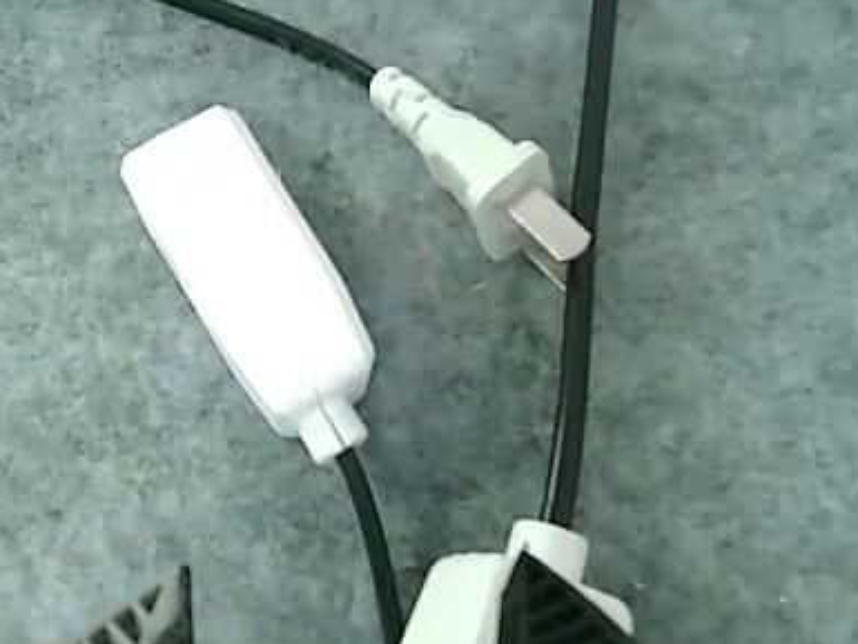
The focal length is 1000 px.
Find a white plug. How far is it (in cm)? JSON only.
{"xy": [241, 250], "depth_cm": 15.5}
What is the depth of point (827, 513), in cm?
16.6
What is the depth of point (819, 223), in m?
0.18
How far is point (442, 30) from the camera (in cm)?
19.3
